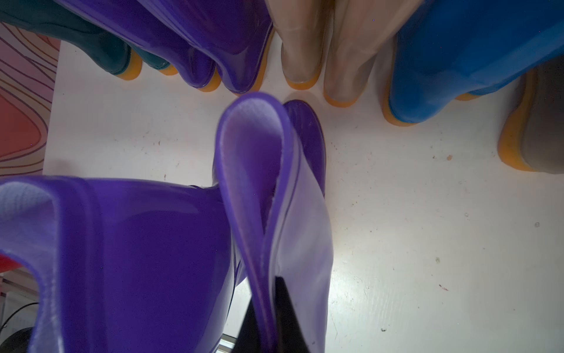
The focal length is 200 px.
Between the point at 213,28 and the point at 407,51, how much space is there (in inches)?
8.55

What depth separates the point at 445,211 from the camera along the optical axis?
281mm

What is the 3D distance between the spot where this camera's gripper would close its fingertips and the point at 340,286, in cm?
26.0

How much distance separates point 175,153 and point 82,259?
0.327 metres

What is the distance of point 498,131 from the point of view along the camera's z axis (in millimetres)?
272

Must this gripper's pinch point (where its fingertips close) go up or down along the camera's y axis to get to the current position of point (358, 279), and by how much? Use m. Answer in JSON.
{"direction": "down", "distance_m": 0.096}

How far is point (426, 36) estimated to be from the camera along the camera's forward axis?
0.188 meters

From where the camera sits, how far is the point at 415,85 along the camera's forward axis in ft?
0.740

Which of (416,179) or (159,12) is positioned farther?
(416,179)

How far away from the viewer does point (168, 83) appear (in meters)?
0.389

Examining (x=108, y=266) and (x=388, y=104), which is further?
(x=388, y=104)

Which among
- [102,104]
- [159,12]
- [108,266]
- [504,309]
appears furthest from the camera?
[102,104]

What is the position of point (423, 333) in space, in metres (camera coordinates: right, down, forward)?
(0.215, 0.208, 0.280)

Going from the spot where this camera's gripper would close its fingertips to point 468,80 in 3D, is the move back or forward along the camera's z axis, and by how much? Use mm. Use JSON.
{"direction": "forward", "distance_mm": 71}

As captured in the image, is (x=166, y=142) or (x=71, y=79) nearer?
(x=166, y=142)

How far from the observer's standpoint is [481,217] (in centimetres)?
27.2

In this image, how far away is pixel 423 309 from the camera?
28.2cm

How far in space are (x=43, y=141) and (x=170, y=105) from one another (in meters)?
0.396

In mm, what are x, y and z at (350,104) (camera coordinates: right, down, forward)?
(123, -105, 311)

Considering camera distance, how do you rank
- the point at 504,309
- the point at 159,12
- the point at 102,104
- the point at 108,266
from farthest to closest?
the point at 102,104
the point at 504,309
the point at 159,12
the point at 108,266

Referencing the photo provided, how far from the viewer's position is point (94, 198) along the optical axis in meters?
0.085

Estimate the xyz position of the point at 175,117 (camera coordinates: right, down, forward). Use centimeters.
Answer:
(-18.7, -10.6, 38.2)

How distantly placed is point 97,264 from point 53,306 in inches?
0.66

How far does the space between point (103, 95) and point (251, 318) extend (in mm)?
544

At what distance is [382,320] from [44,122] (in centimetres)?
83.0

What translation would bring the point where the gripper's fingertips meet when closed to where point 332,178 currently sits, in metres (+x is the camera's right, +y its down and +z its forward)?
(0.096, -0.047, 0.221)

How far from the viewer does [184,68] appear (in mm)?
297
